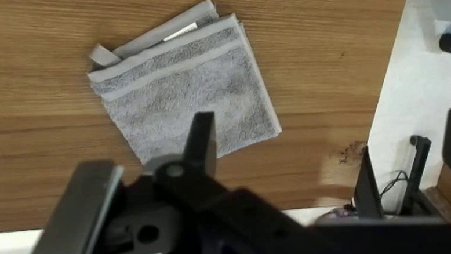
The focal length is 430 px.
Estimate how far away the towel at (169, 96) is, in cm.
48.6
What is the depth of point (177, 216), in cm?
10.8
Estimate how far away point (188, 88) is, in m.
0.47
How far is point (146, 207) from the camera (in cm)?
11.0
